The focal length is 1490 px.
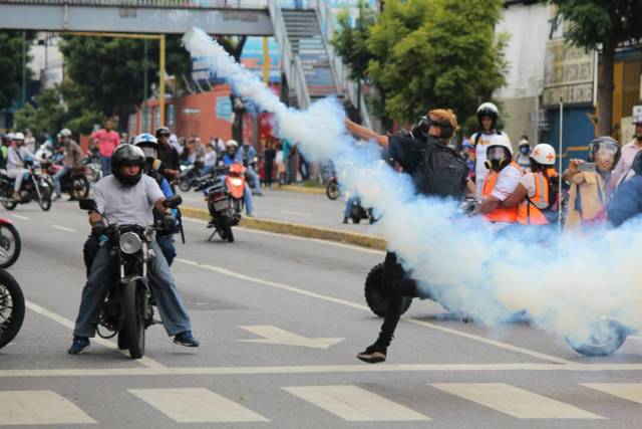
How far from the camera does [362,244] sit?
939 inches

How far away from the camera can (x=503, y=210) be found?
13523mm

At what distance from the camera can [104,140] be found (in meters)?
37.0

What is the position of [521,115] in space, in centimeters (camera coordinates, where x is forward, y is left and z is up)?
(4822, -646, 320)

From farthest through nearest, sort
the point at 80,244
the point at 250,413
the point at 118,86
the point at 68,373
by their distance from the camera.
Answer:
the point at 118,86 → the point at 80,244 → the point at 68,373 → the point at 250,413

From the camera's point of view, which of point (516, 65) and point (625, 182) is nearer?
point (625, 182)

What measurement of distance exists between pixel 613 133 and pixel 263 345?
2912 centimetres

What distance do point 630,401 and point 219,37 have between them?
44269mm

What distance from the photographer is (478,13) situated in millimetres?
41500

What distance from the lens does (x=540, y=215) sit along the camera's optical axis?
45.0 ft

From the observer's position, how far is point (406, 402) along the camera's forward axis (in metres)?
9.34

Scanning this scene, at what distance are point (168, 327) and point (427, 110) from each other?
31751 mm

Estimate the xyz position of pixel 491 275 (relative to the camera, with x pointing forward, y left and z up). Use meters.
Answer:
(10.70, -1.22, -0.44)

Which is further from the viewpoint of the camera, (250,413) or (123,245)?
(123,245)

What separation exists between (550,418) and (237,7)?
41.0 metres

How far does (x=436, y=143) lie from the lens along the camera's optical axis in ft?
35.3

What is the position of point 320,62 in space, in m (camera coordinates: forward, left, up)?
(52.84, 0.02, 5.36)

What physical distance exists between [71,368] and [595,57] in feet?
112

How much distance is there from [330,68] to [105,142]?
16.7 metres

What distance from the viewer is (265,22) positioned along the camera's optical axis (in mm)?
49750

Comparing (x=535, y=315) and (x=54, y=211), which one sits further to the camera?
(x=54, y=211)

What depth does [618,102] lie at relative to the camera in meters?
41.6

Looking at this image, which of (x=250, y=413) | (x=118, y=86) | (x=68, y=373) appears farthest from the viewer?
(x=118, y=86)
